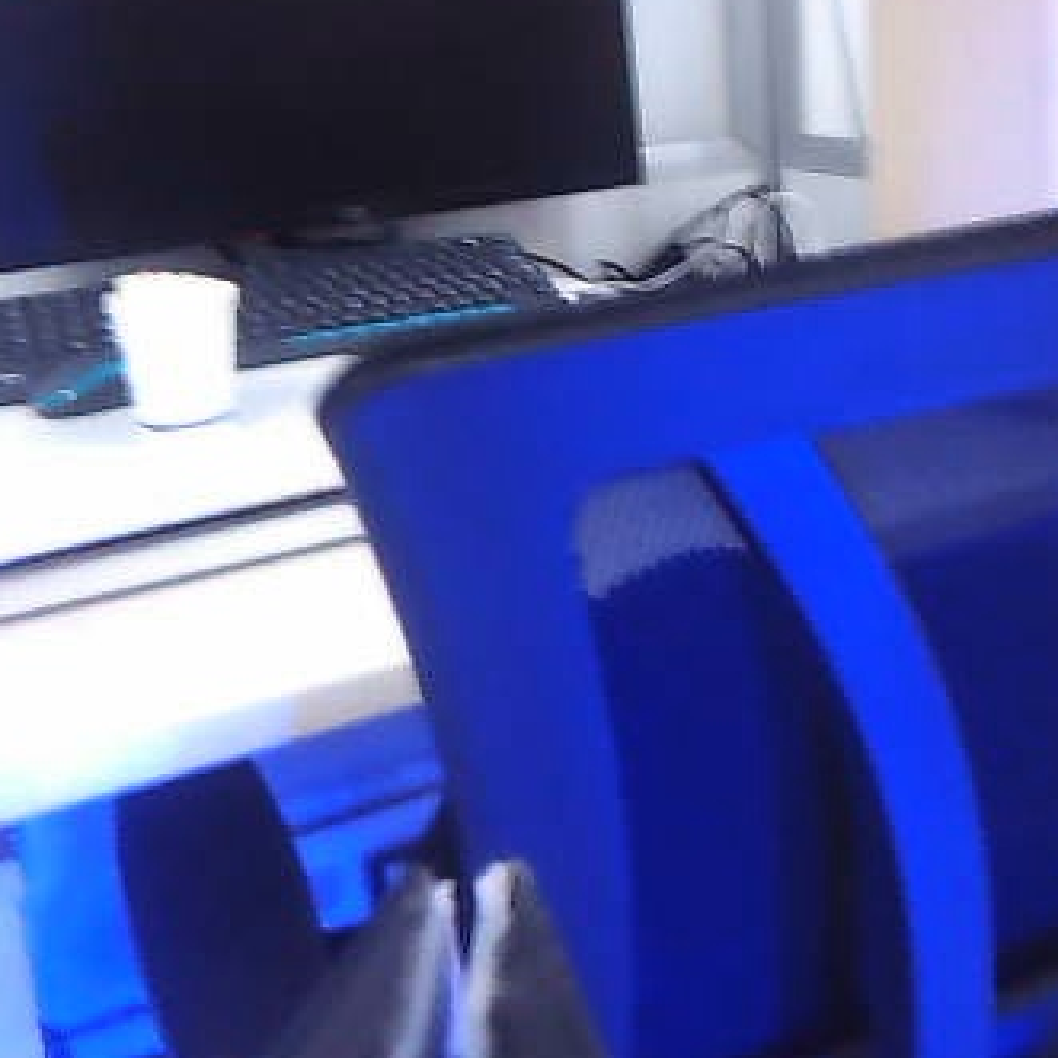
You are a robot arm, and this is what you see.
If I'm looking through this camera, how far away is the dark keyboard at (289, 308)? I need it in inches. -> The camera is 45.6 inches from the dark keyboard at (289, 308).
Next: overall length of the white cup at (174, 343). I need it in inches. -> It's 4.0 inches long.
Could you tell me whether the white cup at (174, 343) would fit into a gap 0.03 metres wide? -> no
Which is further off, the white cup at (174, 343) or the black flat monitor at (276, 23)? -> The black flat monitor is more distant.
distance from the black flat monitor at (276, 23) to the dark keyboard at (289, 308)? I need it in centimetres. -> Close to 24.6 centimetres.
